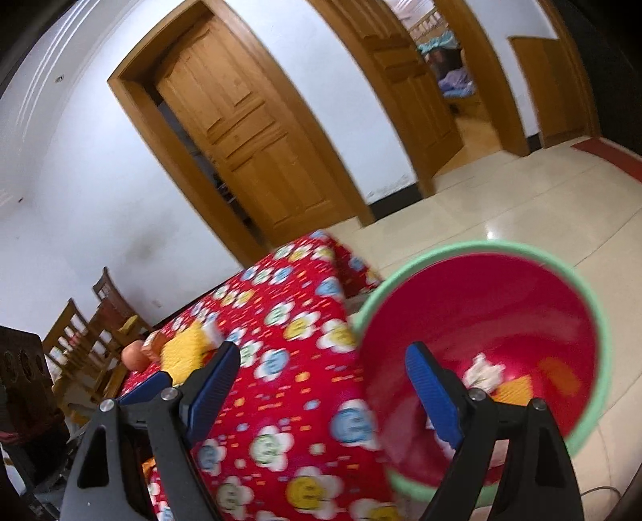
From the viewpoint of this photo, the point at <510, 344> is 27 cm away.
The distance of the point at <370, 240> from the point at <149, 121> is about 169 cm.
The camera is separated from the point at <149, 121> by 109 cm.
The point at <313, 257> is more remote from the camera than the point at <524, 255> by 17 cm.
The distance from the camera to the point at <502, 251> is 20 cm.
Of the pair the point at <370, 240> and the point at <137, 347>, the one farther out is the point at <370, 240>.
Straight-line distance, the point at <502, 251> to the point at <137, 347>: 63 cm.
